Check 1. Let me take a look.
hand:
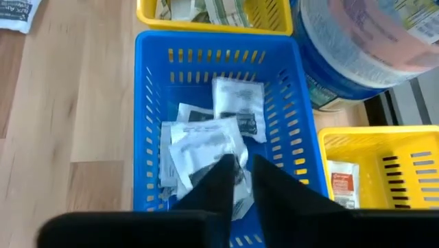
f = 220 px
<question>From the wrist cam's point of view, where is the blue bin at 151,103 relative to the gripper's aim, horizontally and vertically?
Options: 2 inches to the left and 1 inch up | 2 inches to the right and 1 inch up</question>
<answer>2 inches to the left and 1 inch up</answer>
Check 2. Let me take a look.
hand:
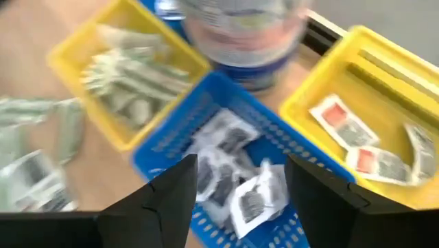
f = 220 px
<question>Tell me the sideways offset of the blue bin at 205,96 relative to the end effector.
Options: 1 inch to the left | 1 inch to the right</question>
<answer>1 inch to the left</answer>
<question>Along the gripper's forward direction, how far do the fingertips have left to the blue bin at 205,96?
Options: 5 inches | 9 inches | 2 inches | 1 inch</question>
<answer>5 inches</answer>
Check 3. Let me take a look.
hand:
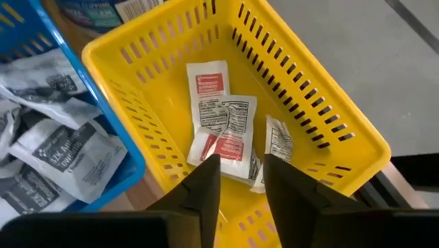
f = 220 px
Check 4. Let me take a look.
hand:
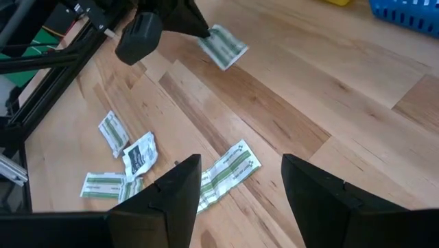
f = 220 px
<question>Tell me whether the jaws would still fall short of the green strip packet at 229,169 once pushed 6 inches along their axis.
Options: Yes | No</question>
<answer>No</answer>
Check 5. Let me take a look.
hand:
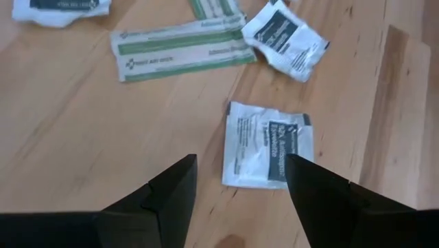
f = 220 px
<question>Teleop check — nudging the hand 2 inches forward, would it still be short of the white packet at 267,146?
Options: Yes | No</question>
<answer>No</answer>
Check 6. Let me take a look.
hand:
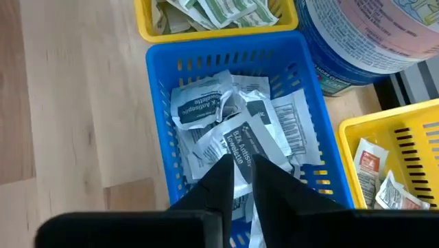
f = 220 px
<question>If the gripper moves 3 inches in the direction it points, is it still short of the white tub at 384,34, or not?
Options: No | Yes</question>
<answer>No</answer>
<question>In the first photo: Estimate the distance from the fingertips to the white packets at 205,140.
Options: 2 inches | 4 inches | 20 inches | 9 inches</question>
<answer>2 inches</answer>
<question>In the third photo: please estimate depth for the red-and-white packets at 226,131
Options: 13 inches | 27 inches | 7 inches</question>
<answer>7 inches</answer>
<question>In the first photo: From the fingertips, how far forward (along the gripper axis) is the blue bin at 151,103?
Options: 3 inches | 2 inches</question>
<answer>2 inches</answer>
